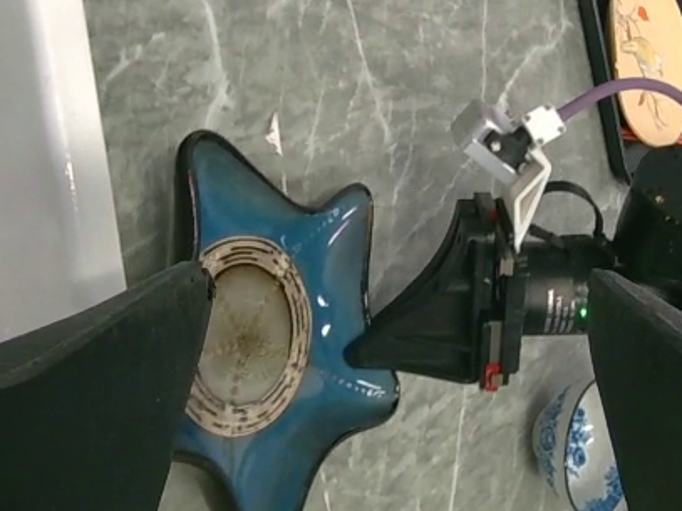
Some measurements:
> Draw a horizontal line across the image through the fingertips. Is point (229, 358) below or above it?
Below
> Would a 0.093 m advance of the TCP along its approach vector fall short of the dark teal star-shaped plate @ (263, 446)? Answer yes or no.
No
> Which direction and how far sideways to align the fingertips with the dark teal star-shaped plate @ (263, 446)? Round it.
Left by 8 cm
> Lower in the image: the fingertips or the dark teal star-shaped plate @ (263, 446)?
The dark teal star-shaped plate @ (263, 446)
